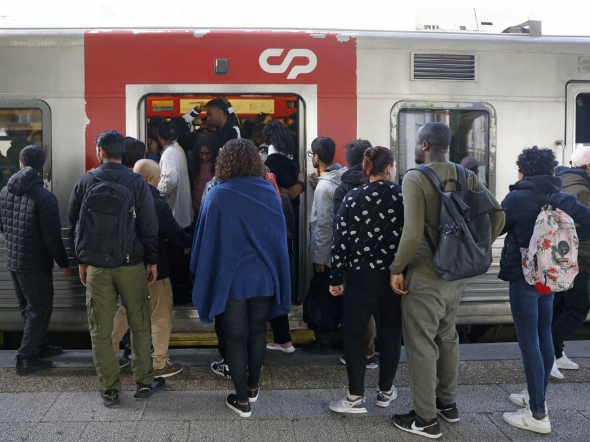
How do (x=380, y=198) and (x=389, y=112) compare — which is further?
(x=389, y=112)

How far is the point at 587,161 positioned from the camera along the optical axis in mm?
4602

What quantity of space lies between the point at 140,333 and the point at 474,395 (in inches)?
92.7

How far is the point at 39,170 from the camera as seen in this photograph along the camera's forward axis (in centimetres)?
464

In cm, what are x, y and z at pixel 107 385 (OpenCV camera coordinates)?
(-123, 108, 403)

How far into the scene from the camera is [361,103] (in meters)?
5.11

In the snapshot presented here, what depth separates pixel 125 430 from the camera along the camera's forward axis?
3699mm

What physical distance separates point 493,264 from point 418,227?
2.11 metres

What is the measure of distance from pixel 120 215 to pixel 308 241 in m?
1.76

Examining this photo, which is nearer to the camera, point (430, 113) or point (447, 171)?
point (447, 171)

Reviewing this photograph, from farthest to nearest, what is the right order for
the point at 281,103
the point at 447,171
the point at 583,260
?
1. the point at 281,103
2. the point at 583,260
3. the point at 447,171

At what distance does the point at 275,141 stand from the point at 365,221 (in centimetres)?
156

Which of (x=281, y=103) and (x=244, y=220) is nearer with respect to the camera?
(x=244, y=220)

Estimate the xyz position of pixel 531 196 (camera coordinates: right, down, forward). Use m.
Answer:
(1.44, -0.15, 3.74)

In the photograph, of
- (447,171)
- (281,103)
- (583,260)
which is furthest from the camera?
(281,103)

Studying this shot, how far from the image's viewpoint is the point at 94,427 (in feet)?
12.2

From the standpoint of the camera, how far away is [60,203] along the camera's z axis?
16.3ft

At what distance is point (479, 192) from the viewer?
3557 millimetres

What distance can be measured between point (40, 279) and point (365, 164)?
2579 mm

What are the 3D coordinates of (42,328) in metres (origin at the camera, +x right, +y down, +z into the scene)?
(-1.91, 0.81, 4.64)

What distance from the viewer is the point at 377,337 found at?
5.36m

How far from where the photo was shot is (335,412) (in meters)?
3.97

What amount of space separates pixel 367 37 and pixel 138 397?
333 centimetres
